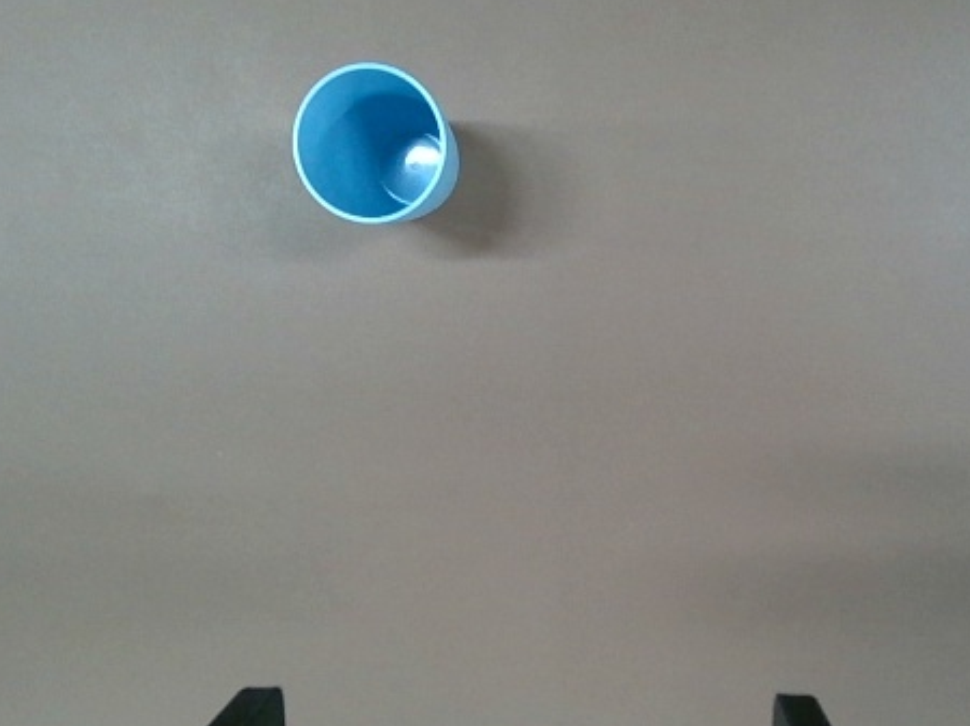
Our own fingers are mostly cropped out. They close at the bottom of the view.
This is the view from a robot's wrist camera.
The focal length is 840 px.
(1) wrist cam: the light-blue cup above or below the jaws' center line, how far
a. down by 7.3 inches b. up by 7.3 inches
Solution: b
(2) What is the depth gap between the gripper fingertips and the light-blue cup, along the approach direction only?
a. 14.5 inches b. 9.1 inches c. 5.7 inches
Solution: a
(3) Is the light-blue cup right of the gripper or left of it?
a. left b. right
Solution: a
